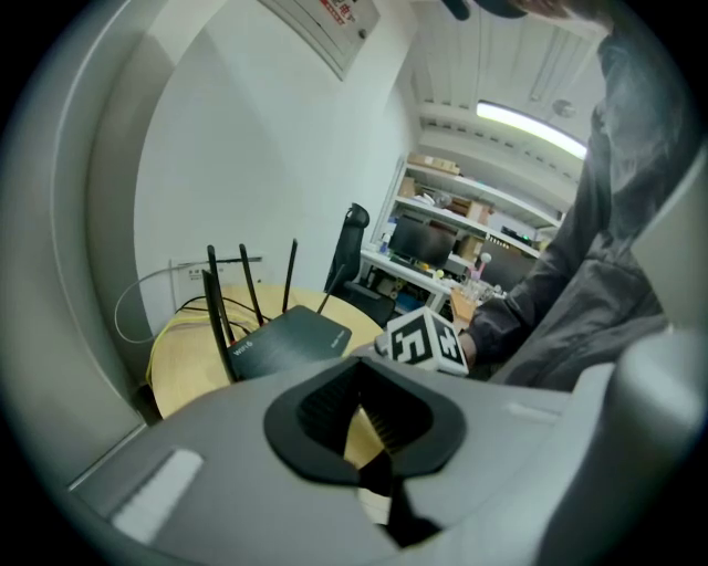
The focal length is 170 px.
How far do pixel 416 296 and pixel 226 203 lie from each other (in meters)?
2.331

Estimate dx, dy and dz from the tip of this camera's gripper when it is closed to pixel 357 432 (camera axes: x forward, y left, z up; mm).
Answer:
(110, 5, -198)

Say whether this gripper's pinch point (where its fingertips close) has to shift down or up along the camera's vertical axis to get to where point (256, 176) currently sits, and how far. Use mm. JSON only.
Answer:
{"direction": "up", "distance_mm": 376}

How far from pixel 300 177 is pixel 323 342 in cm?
59.0

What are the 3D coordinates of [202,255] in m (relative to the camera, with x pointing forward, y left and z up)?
(0.379, 0.440, 0.073)

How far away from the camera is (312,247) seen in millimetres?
816

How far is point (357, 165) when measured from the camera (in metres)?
0.820

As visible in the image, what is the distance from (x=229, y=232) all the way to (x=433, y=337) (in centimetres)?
57.4

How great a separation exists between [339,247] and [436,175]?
1454 millimetres

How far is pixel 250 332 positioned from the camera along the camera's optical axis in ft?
1.106

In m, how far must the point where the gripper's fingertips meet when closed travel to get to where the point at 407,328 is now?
0.088

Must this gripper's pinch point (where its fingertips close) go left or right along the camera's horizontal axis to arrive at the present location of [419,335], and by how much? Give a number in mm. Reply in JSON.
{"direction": "right", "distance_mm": 58}

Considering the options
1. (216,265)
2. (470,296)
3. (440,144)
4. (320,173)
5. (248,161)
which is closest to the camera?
(216,265)

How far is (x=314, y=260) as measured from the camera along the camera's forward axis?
87.8cm

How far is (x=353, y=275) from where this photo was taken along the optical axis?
1.442 m

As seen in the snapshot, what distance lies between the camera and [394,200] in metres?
1.830

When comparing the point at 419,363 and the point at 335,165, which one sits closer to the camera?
the point at 419,363

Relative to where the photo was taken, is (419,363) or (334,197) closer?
(419,363)

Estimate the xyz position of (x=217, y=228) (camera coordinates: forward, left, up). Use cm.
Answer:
(38.8, 39.9, 15.2)

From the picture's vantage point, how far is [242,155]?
349 mm

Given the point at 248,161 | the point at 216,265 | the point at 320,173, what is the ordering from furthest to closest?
the point at 320,173, the point at 248,161, the point at 216,265

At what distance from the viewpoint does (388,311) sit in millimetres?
1294

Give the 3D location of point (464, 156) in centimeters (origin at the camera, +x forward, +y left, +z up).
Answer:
(182.0, -155.3, 179.8)

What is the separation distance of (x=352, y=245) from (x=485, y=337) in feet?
3.999

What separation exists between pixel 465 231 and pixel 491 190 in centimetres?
71.0

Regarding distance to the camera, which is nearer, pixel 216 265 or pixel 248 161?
pixel 216 265

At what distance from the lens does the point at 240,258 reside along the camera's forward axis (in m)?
0.494
